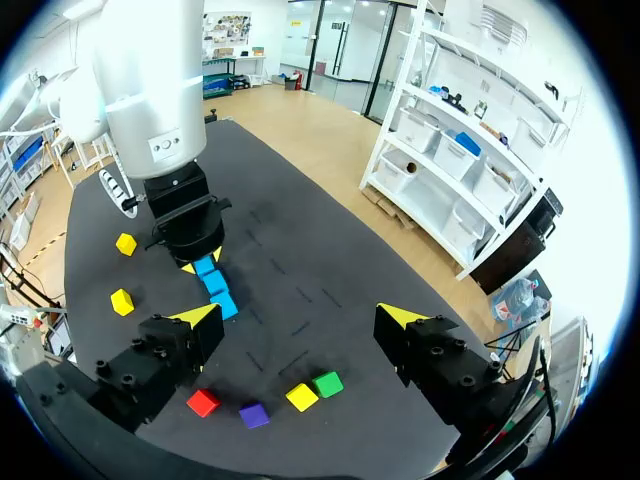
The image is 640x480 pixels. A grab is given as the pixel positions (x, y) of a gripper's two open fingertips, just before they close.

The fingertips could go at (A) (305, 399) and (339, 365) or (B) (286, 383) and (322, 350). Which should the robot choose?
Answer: A

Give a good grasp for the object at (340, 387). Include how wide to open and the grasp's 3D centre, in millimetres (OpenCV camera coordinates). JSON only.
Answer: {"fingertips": [[307, 392], [340, 375]], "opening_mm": 55, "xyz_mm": [25, 214, 244]}

